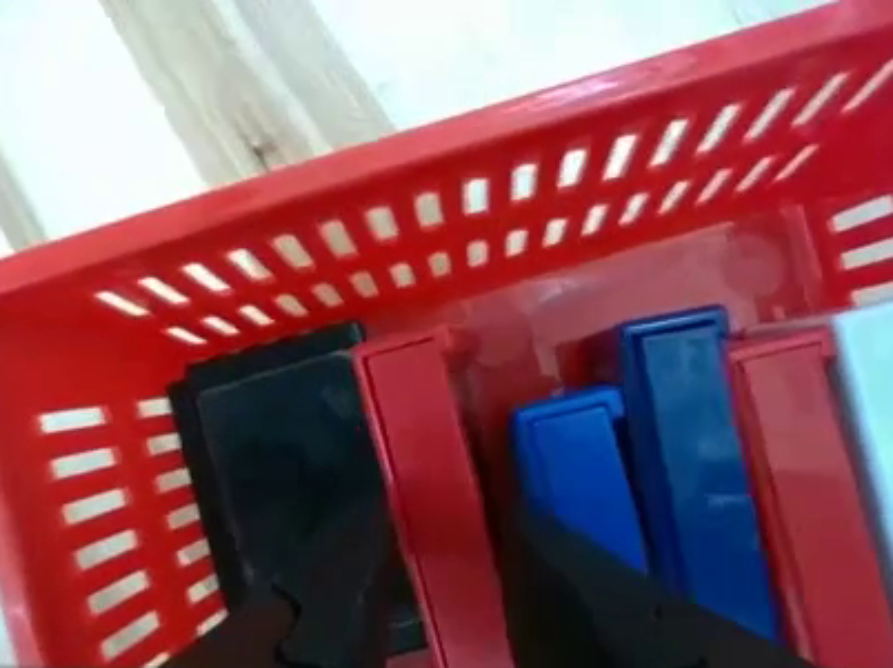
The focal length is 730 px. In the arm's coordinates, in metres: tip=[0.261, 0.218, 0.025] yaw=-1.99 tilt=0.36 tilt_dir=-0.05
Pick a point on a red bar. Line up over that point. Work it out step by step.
Red bar: at (429, 500)
Spot straight below the gripper: (448, 526)
Offset right in the image ≈ -0.002 m
Offset up in the image ≈ 0.006 m
Image right, in the arm's axes = (cos(yaw), sin(yaw)) = (cos(-1.99), sin(-1.99)) = (-0.407, -0.913)
Image up, in the arm's axes = (-sin(yaw), cos(yaw)) = (0.913, -0.407)
Move = offset right × image right + offset up × image up = -0.002 × (-0.407, -0.913) + 0.006 × (0.913, -0.407) = (0.006, -0.001) m
New position = tip + move = (0.261, 0.218) + (0.006, -0.001) = (0.267, 0.217) m
Distance to move = √(0.006² + (-0.001)²) = 0.006 m
Lined up to begin with (within 0.02 m)? 0.006 < 0.02, so yes
